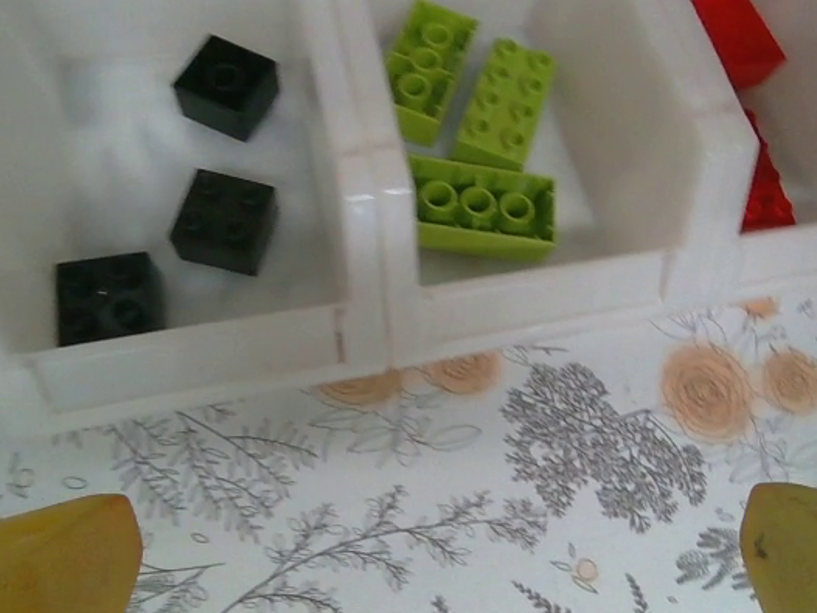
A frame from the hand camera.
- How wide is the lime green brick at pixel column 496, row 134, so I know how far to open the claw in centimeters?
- Approx. 3.0 cm.
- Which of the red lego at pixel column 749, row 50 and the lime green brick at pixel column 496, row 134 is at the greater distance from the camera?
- The red lego.
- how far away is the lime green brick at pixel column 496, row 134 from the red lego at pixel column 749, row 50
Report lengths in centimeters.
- Approx. 14.7 cm.
